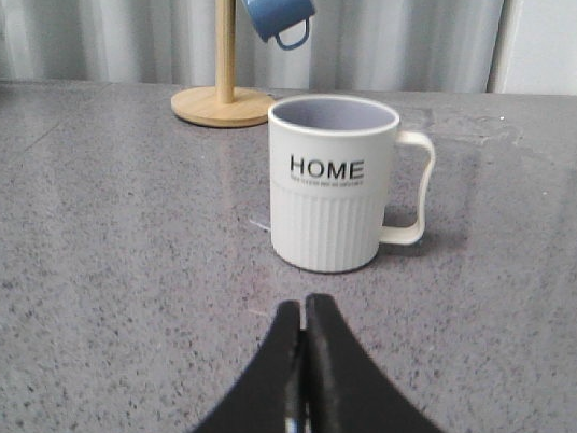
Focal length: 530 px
- Compute the depth of pixel [517, 311] in camera coordinates. Give it in cm.
- About 32.3 cm
- How far is pixel [517, 311] from pixel [430, 205]? Give it in cm.
- About 14.1 cm
- Work out whether pixel [329, 194] or pixel [430, 205] is the more distant one.
- Pixel [430, 205]
